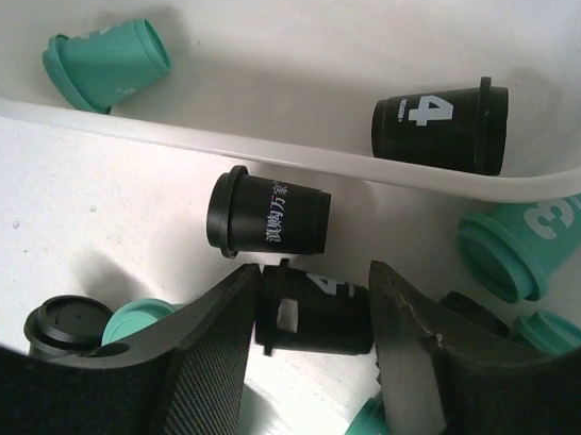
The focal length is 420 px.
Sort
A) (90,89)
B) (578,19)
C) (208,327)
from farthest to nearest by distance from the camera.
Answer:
(90,89), (578,19), (208,327)

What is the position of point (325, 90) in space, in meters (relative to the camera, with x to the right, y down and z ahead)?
(0.015, -0.054, 0.179)

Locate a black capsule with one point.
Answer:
(316, 313)

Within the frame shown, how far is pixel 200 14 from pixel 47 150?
0.339 feet

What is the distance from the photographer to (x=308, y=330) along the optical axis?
0.442 ft

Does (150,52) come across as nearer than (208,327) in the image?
No

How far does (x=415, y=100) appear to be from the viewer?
14.3 centimetres

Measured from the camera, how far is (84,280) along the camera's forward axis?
0.676 ft

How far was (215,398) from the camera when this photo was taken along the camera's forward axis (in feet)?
0.30

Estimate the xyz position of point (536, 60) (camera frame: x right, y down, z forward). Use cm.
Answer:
(9.5, -6.1, 15.6)

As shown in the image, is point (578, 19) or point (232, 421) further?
point (578, 19)

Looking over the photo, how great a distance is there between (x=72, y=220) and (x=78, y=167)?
26 mm

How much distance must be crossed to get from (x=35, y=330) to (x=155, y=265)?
0.05 m

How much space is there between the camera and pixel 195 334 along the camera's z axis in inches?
3.34

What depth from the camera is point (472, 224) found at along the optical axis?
0.14 metres

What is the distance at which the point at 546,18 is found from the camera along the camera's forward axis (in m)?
0.16

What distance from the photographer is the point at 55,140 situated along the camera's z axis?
217 mm

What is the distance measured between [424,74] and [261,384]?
0.480 feet
